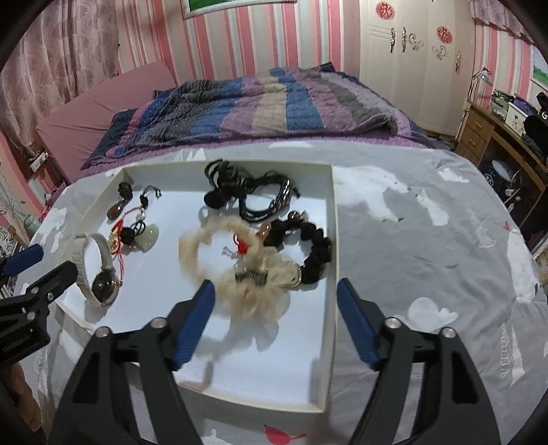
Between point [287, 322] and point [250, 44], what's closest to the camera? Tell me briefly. Closer: point [287, 322]
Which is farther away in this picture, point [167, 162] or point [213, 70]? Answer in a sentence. Point [213, 70], it's more distant.
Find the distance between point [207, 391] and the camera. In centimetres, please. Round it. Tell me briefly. 12 cm from the camera.
